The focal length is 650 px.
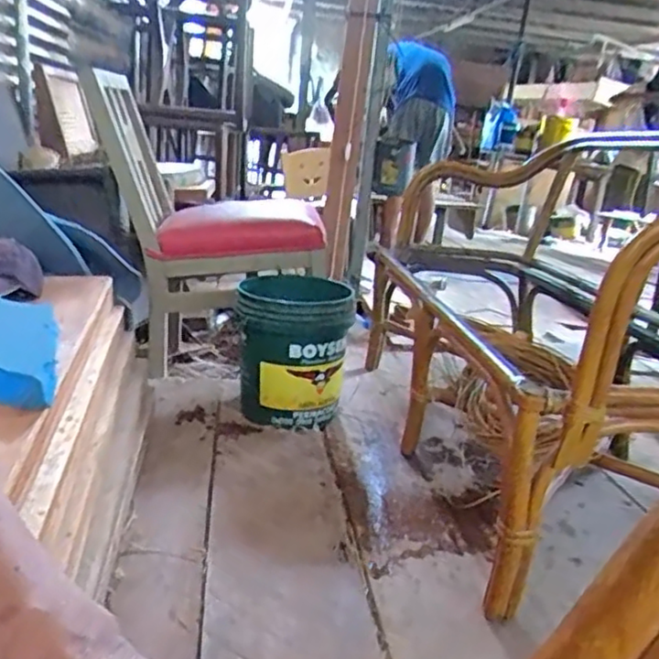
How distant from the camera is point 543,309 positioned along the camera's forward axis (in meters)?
2.81

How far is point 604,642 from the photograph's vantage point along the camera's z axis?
0.26 metres

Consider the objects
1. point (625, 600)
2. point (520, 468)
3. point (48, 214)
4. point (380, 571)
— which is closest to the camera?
point (625, 600)

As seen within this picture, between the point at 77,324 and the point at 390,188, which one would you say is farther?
the point at 390,188

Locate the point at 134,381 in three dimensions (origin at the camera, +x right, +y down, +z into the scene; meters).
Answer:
(-0.461, 0.122, 1.534)

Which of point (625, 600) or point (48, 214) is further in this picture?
point (48, 214)

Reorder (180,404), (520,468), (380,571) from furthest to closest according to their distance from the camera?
(180,404), (380,571), (520,468)

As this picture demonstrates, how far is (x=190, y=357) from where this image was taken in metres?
2.30

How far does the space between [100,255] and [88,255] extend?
0.03m

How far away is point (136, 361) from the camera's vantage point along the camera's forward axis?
5.367ft

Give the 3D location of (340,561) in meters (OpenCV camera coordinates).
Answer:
(0.020, 0.401, 1.122)

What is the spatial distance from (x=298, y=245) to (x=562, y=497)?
37.15 inches

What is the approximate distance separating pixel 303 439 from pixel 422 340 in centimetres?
37.6

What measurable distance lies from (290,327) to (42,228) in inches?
23.85

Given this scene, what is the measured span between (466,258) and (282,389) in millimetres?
848

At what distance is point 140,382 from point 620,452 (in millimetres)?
1071

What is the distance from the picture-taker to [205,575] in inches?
43.35

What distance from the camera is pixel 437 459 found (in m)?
1.52

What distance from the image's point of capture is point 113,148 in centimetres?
180.2

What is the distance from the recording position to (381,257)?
190.4cm

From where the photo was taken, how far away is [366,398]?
1.91 metres

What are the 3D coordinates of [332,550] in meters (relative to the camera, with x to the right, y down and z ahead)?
(0.006, 0.392, 1.153)
